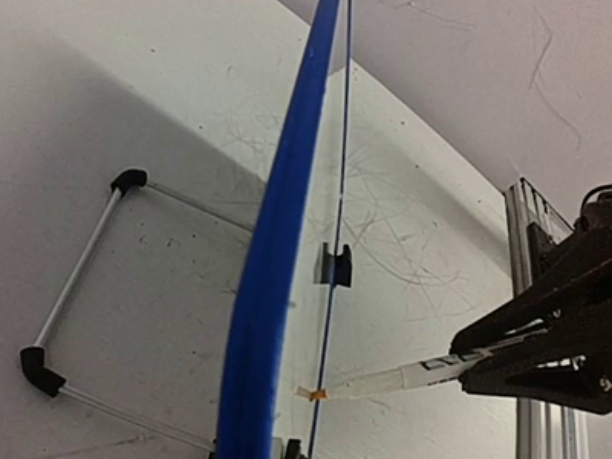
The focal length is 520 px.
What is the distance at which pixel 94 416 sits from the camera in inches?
8.59

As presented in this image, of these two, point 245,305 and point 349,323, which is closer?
point 245,305

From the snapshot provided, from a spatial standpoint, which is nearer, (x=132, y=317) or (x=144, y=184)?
(x=132, y=317)

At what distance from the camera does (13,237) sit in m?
0.244

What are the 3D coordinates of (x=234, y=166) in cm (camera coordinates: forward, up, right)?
(39.3, 4.8, -5.4)

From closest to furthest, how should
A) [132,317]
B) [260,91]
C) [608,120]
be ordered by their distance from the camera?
[132,317] → [260,91] → [608,120]

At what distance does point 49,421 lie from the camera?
0.203 metres

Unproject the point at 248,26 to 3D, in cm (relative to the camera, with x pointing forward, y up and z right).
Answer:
(56.5, 23.3, -6.4)

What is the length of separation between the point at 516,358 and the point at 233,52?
42.4cm

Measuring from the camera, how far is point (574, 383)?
194 millimetres

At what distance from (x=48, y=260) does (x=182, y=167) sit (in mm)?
132

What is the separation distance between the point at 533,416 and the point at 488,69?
0.468 m

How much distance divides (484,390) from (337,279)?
203 mm

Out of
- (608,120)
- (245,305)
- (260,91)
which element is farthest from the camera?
(608,120)

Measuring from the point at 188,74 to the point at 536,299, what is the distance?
35.1 centimetres

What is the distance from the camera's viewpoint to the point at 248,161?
40.7 cm

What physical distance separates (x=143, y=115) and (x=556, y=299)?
30.2 centimetres

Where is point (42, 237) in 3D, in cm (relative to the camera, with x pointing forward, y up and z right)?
(25.6, -0.5, -14.2)

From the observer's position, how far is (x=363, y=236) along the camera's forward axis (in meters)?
0.442

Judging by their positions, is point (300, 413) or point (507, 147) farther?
point (507, 147)

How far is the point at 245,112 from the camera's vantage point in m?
0.447

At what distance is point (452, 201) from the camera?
0.600 metres

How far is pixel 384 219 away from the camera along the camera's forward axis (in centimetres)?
47.8
